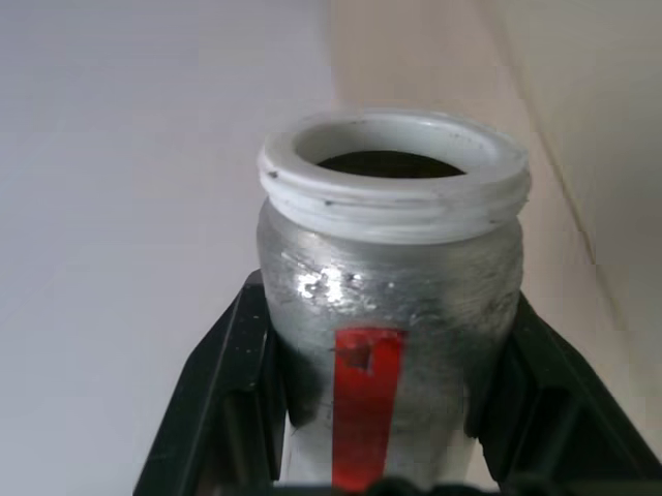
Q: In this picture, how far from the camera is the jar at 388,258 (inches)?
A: Around 2.1 in.
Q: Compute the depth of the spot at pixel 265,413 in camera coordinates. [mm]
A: Around 61 mm.
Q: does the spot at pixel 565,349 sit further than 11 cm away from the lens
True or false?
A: False.
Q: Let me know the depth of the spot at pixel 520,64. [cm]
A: Around 25.0 cm.
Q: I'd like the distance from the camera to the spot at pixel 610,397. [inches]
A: Around 2.4 in.
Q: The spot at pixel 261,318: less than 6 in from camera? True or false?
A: True.
